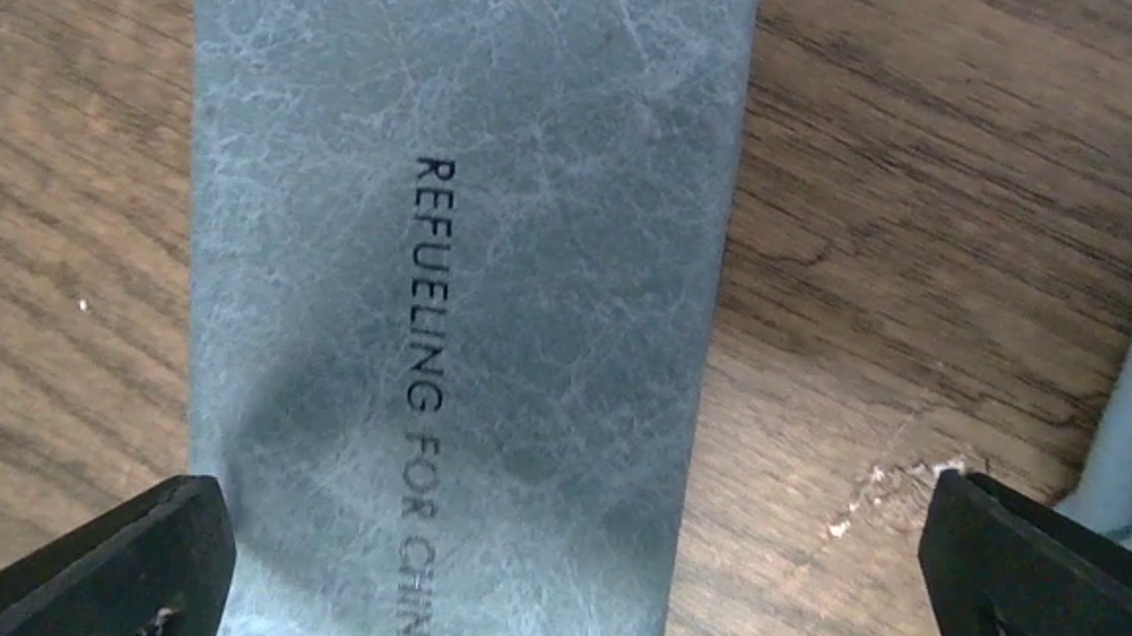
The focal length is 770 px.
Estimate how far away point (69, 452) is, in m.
0.145
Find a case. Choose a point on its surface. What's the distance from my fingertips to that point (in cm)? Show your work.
Where the fingertips would meet: pixel (575, 519), depth: about 9.5 cm
Case: pixel (469, 205), depth: about 8.7 cm
Forward = object depth - fingertip depth = 8.7 - 9.5 = -0.8 cm
Right of the fingertips: about -1.2 cm
Down from the fingertips: about -3.9 cm
Total distance = sqrt(forward^2 + right^2 + down^2) = sqrt((-0.8)^2 + (-1.2)^2 + (-3.9)^2) = 4.2 cm
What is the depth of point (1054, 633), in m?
0.070
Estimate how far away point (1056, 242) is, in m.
0.111
